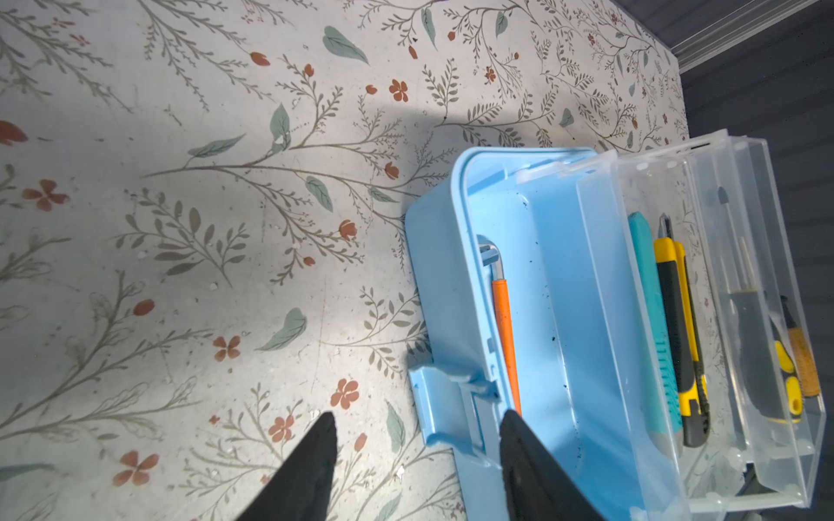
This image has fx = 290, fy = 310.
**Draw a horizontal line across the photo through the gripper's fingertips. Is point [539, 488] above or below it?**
Below

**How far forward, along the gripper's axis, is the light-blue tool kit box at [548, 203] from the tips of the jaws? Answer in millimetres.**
Approximately 192 mm

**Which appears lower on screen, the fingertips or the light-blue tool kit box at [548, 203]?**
The fingertips

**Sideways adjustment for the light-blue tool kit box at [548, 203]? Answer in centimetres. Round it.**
Right 12 cm

